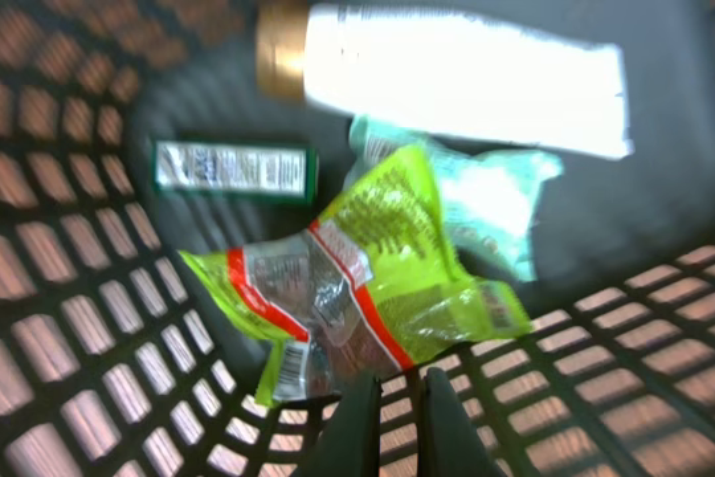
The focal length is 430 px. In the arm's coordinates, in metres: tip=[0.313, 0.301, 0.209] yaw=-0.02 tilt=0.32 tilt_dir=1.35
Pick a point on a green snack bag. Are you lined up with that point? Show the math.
Green snack bag: pixel (358, 292)
Going straight down, the gripper lands at: (374, 262)
Gap right in the image ≈ -0.009 m
Gap up in the image ≈ -0.016 m
Image right, in the arm's axes = (cos(yaw), sin(yaw)) = (cos(-0.02), sin(-0.02)) = (1.000, -0.020)
Image up, in the arm's axes = (-sin(yaw), cos(yaw)) = (0.020, 1.000)
Move = gap right × image right + gap up × image up = -0.009 × (1.000, -0.020) + (-0.016) × (0.020, 1.000) = (-0.009, -0.016) m
Target = tip + move = (0.313, 0.301) + (-0.009, -0.016) = (0.304, 0.285) m
Distance to move = √((-0.009)² + (-0.016)²) = 0.018 m
Lined up (within 0.02 m)? 0.018 < 0.02, so yes
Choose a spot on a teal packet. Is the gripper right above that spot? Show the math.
Teal packet: pixel (490, 183)
Going straight down, the gripper lands at: (374, 262)
Gap right in the image ≈ 0.065 m
Gap up in the image ≈ 0.045 m
Image right, in the arm's axes = (cos(yaw), sin(yaw)) = (cos(-0.02), sin(-0.02)) = (1.000, -0.020)
Image up, in the arm's axes = (-sin(yaw), cos(yaw)) = (0.020, 1.000)
Move = gap right × image right + gap up × image up = 0.065 × (1.000, -0.020) + 0.045 × (0.020, 1.000) = (0.066, 0.044) m
Target = tip + move = (0.313, 0.301) + (0.066, 0.044) = (0.379, 0.345) m
Distance to move = √(0.066² + 0.044²) = 0.079 m
Lined up (within 0.02 m)? 0.079 ≥ 0.02, so no
